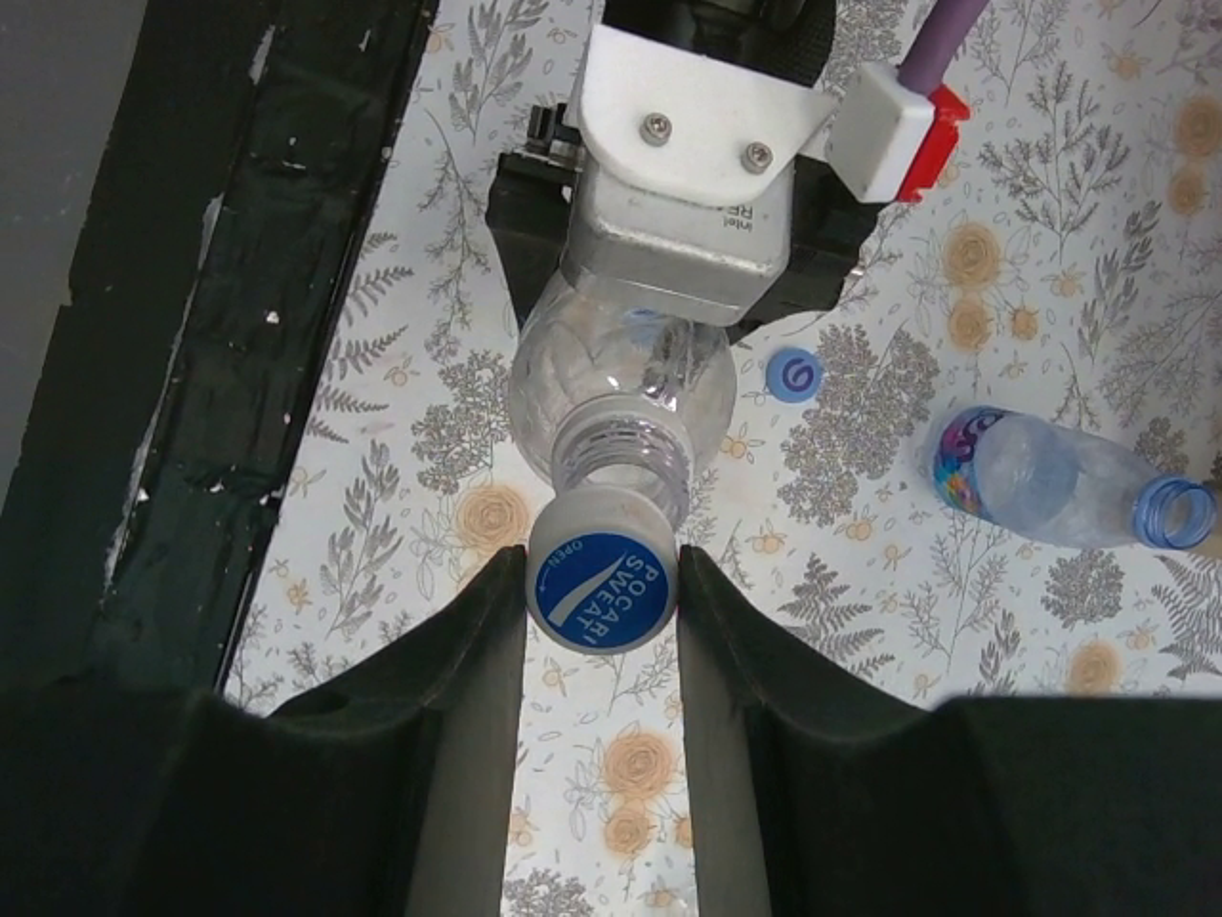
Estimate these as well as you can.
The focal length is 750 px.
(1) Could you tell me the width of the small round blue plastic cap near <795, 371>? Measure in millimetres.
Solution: Roughly 33 millimetres
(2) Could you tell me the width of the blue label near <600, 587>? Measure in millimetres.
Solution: Roughly 25 millimetres
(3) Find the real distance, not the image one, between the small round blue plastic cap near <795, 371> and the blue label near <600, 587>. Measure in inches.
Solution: Roughly 12.6 inches
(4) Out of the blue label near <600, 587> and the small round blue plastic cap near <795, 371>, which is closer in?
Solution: The blue label
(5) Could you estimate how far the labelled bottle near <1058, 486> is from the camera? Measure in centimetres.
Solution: Roughly 34.8 centimetres
